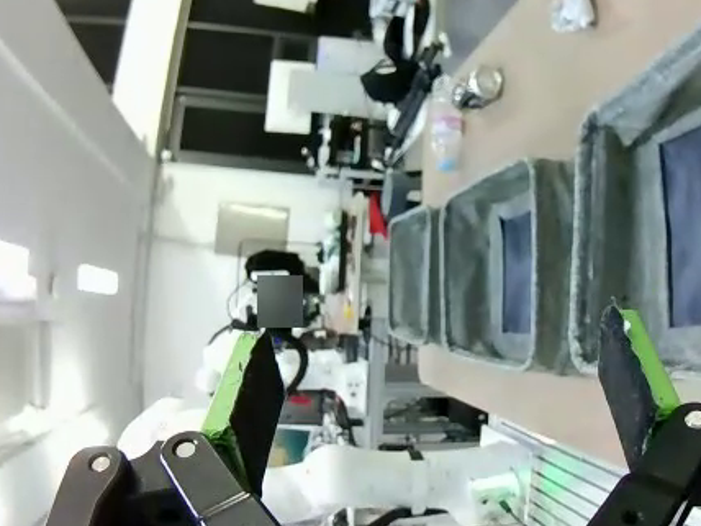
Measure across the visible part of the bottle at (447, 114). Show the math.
Actual size ≈ 17.6 cm
Endpoints: (447, 76), (447, 171)
Apparent size = 171 - 76 = 95 px
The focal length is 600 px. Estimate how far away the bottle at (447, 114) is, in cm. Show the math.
Distance = focal length × actual size / apparent size = 600 × 17.6 / 95 = 111.2 cm
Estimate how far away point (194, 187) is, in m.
5.48
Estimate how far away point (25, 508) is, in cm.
237.4
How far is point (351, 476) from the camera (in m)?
0.92
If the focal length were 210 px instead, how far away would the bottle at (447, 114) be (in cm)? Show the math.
Distance = focal length × actual size / apparent size = 210 × 17.6 / 95 = 38.9 cm
